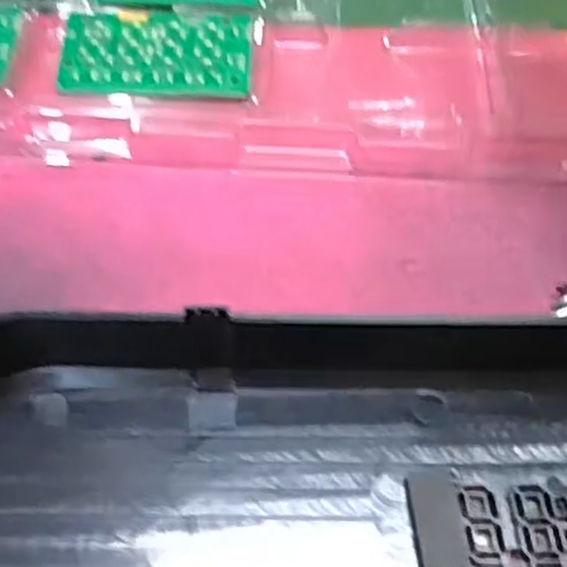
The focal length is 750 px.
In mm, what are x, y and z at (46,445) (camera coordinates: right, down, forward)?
(-85, 58, 269)

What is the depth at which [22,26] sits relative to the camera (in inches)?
14.50

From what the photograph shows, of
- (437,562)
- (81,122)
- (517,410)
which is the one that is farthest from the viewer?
(81,122)

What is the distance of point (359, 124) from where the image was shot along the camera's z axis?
352 mm

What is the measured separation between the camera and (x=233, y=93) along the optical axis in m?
0.356

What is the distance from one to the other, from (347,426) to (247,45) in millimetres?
196

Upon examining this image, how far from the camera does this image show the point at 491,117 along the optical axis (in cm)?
36.2

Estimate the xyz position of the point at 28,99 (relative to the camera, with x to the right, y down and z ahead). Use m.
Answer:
(-0.120, -0.087, 0.349)

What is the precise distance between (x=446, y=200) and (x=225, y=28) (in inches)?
5.48

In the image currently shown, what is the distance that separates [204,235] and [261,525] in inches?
4.84

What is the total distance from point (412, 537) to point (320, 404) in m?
0.055

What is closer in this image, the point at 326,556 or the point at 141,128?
the point at 326,556

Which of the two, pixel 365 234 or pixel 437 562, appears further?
pixel 365 234

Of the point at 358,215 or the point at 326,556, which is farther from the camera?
the point at 358,215

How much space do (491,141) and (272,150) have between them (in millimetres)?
103

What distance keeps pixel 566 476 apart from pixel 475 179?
136mm

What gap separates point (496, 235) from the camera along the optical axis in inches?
12.97

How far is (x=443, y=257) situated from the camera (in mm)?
322

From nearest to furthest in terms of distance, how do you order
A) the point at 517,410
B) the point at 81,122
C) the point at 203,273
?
1. the point at 517,410
2. the point at 203,273
3. the point at 81,122

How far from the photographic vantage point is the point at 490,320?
307mm

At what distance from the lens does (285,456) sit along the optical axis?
0.273 metres

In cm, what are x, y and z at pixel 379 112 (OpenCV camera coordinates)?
(4.6, -8.1, 35.8)

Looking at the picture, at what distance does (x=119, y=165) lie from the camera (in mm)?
337
